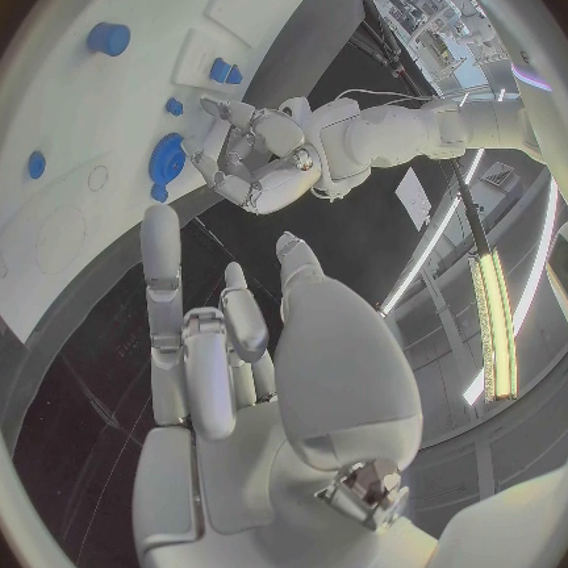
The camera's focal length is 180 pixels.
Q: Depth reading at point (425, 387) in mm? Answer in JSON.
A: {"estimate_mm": 1815}
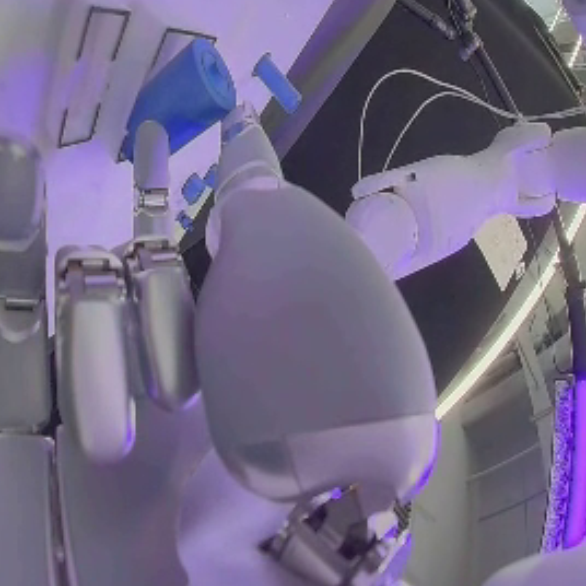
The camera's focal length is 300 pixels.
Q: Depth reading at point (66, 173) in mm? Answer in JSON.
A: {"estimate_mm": 119}
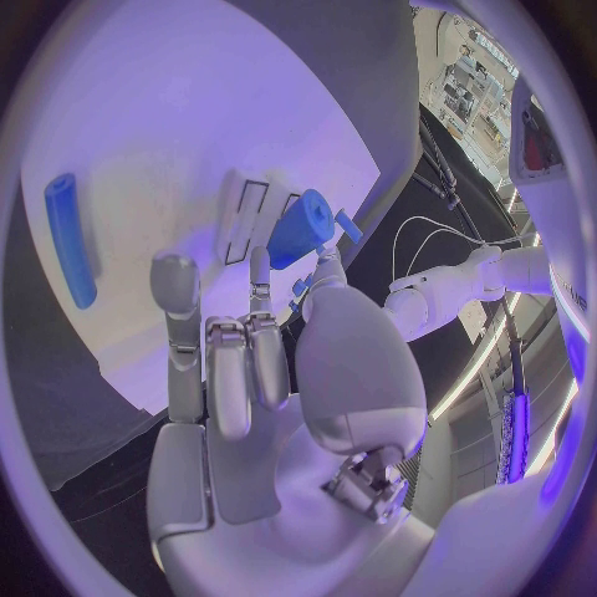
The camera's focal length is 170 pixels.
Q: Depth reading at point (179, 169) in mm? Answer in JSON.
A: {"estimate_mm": 62}
